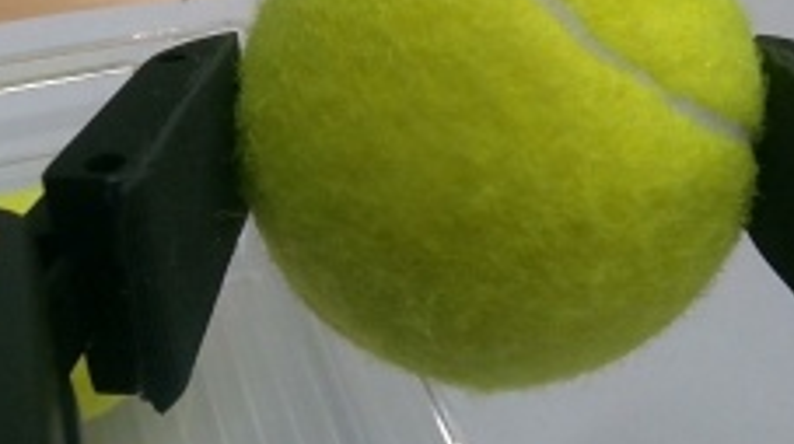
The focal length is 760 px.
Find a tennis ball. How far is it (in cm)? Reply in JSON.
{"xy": [498, 124], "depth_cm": 8.1}
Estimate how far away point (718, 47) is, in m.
0.090
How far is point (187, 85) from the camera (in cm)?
9.1
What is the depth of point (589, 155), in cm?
8.2
